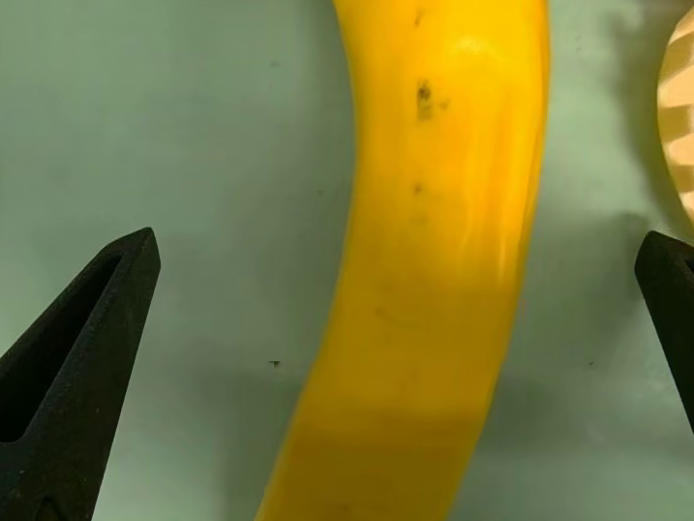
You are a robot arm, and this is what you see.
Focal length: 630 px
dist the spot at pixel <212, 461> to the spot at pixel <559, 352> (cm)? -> Approximately 8.3 centimetres
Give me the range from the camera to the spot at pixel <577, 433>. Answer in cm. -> Approximately 13.6 centimetres
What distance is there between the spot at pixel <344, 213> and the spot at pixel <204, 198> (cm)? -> Approximately 3.0 centimetres
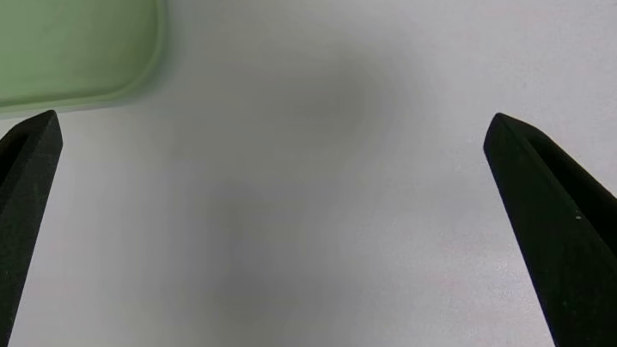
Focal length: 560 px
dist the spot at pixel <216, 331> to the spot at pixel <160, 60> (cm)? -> Approximately 13.9 centimetres
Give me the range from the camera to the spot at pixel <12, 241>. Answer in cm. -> Approximately 9.1 centimetres
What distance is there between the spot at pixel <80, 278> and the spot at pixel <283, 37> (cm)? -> Approximately 16.6 centimetres
